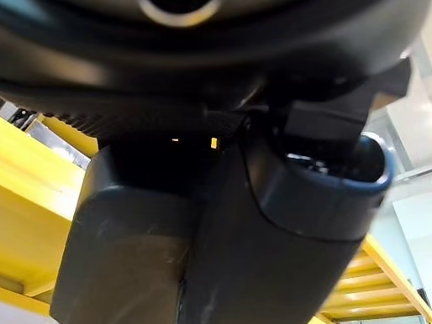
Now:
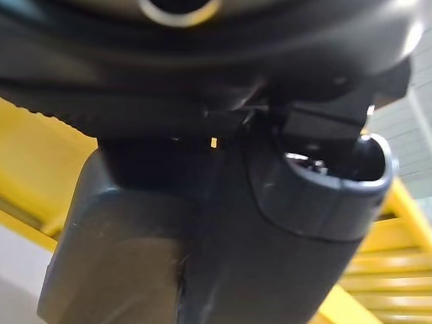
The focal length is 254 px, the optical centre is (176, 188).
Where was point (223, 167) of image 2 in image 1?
on the gripper
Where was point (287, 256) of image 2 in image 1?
on the gripper
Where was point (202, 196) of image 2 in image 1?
on the gripper
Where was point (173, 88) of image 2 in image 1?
on the gripper
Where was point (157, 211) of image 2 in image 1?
moved
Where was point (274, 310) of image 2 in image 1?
on the gripper
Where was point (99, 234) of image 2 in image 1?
moved
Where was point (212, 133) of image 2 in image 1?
on the gripper
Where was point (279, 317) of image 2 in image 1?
on the gripper
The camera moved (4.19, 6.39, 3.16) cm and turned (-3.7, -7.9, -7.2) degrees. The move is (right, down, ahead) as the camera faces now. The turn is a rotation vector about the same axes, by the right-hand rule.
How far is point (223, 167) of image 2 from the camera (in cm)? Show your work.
In image 1: it moves with the camera, so can't triangulate
Depth ≈ 6.7 cm
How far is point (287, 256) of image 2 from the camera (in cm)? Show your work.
In image 1: it moves with the camera, so can't triangulate
Depth ≈ 6.2 cm
